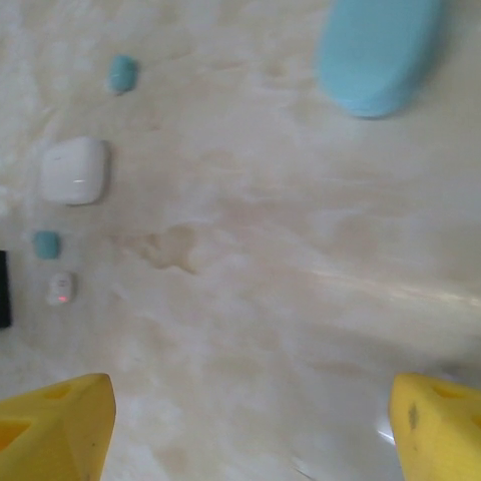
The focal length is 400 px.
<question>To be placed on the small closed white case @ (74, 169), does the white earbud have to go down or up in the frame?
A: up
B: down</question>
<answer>A</answer>
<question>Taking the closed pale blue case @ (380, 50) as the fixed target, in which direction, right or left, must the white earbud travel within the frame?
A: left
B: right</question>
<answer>B</answer>
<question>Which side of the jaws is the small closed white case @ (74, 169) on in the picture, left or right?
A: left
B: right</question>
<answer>A</answer>
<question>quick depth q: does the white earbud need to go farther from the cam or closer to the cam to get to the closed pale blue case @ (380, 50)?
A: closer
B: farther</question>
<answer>A</answer>
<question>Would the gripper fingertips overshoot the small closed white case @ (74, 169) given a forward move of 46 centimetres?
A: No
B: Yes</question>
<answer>B</answer>
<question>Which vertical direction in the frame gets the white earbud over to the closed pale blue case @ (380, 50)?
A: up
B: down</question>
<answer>A</answer>
